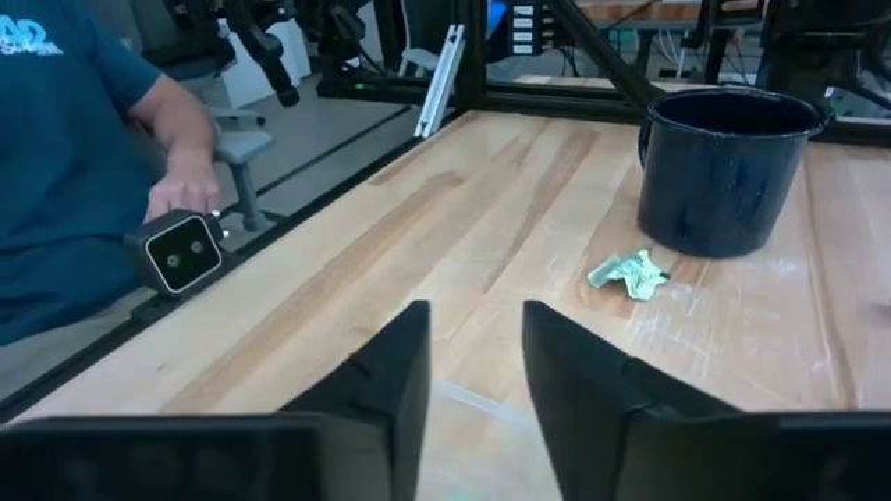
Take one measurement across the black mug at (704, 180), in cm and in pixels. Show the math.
Actual size ≈ 12.4 cm
Opposite edges: (670, 247), (751, 89)
Size in pixels = sqrt((751 - 670)^2 + (247 - 89)^2) = 178 px
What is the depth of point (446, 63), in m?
0.559
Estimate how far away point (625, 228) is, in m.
0.343
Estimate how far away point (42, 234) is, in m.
0.540
